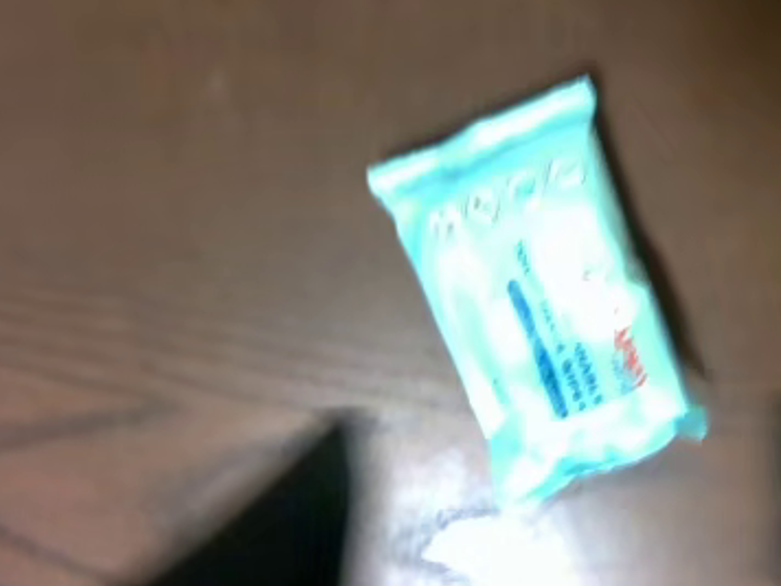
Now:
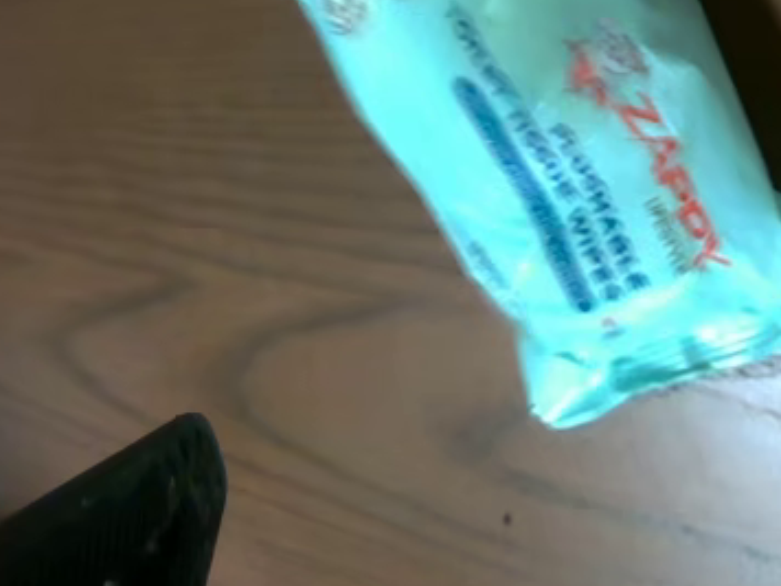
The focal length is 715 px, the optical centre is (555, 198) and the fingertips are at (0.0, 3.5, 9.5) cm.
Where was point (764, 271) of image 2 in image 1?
[668, 397]
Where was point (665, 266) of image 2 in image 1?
[616, 391]
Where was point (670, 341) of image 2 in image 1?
[597, 445]
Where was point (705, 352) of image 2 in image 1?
[615, 452]
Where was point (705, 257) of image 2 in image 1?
[637, 388]
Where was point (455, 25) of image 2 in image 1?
[518, 252]
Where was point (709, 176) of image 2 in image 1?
[645, 347]
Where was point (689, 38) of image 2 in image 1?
[644, 280]
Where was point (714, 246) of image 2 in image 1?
[642, 383]
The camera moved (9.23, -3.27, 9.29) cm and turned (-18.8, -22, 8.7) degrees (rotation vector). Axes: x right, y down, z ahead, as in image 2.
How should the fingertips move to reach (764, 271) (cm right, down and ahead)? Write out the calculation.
Match in image 1: (668, 397)
Lens distortion: small
Corrected for the turn = (668, 397) rotated by (18.8, 22, -8.7) degrees = (991, 123)
Shift in x = 991 - 764 = 227 px
Pixels from centre = 991 - 555 = 436 px
Depth = (focal length * move right - pixels from centre * move ahead) / shift = (715 * 9.23 - 436 * 9.29) / 227 = (6599.45 - 4050.44) / 227 = 2549.01 / 227 = 11.2 cm
Right of the camera = (x - centre x) * depth / focal length = (764 - 555) * 11.2 / 715 = 3.3 cm
Down from the camera = (y - centre y) * depth / focal length = (271 - 198) * 11.2 / 715 = 1.1 cm
From the fingertips = (right, down, depth) - fingertips = (3.3, 1.1, 11.2) - (0.0, 3.5, 9.5) = (3.3, -2.4, 1.7) cm
If I closed now, would that point be between the fingertips? no
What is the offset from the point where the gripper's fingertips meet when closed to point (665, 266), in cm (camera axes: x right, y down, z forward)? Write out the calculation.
Match in image 1: (616, 391)
Lens distortion: small
Corrected for the turn = (616, 391) rotated by (18.8, 22, -8.7) degrees = (925, 123)
Shift in x = 925 - 665 = 260 px
Pixels from centre = 925 - 555 = 370 px
Depth = (focal length * move right - pixels from centre * move ahead) / shift = (715 * 9.23 - 370 * 9.29) / 260 = (6599.45 - 3437.3) / 260 = 3162.15 / 260 = 12.2 cm
Right of the camera = (x - centre x) * depth / focal length = (665 - 555) * 12.2 / 715 = 1.9 cm
Down from the camera = (y - centre y) * depth / focal length = (266 - 198) * 12.2 / 715 = 1.2 cm
From the fingertips = (right, down, depth) - fingertips = (1.9, 1.2, 12.2) - (0.0, 3.5, 9.5) = (1.9, -2.3, 2.7) cm
If I closed now, would that point be between the fingertips? no
